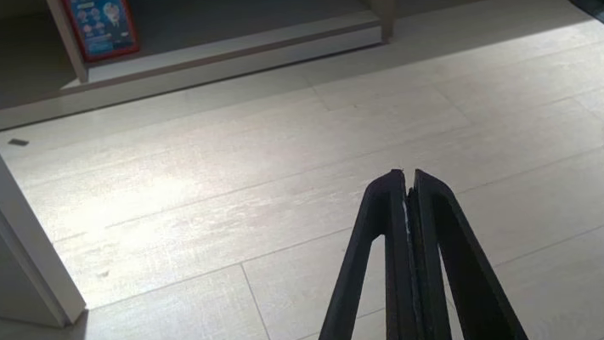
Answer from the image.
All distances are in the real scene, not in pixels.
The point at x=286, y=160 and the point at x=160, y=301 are 1.4 feet apart.
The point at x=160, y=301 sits 3.1 feet from the camera.
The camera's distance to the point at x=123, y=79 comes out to 4.6 feet.
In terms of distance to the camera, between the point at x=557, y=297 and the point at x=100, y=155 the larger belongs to the point at x=100, y=155.
